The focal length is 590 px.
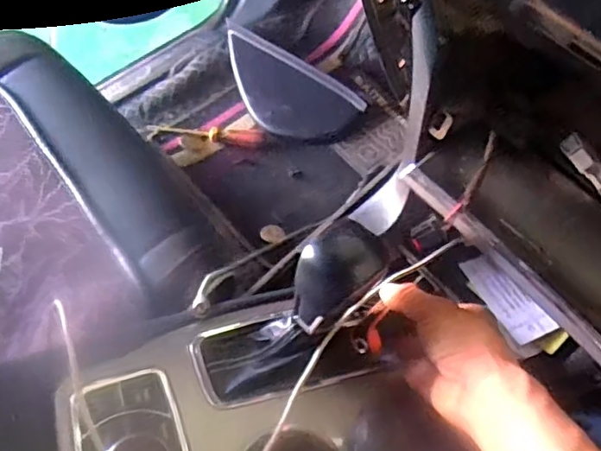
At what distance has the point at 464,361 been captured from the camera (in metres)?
0.40

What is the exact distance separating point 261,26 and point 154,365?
2.740ft

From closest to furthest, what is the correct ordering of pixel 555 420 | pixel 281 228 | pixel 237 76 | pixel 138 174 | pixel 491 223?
pixel 555 420
pixel 491 223
pixel 138 174
pixel 281 228
pixel 237 76

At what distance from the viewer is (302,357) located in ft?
1.56

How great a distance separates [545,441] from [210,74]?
897 millimetres

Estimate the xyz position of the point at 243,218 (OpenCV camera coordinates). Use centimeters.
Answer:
(-9.1, -1.2, 95.2)

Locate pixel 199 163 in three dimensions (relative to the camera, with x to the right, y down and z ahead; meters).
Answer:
(-0.171, -0.104, 1.000)

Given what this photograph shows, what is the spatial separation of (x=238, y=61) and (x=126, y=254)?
1.920ft

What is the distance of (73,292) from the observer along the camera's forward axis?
1.834 ft

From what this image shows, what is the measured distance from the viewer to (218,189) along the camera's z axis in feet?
3.20

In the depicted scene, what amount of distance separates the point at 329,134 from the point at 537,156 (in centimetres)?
59.9

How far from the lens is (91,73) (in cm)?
161.4

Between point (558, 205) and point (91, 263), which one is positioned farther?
point (91, 263)

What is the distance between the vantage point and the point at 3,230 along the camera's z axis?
24.26 inches

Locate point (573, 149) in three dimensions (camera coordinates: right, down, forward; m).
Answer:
(0.198, -0.055, 0.431)

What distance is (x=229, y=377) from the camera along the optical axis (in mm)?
461

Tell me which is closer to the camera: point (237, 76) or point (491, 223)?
point (491, 223)

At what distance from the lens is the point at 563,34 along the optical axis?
0.35 m

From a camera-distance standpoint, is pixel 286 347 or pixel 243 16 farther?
pixel 243 16

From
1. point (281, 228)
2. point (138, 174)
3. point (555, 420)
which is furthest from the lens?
point (281, 228)

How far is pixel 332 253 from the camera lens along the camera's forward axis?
0.43 meters

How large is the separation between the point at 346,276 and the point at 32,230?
35.3 cm

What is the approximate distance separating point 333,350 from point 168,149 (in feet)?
1.99
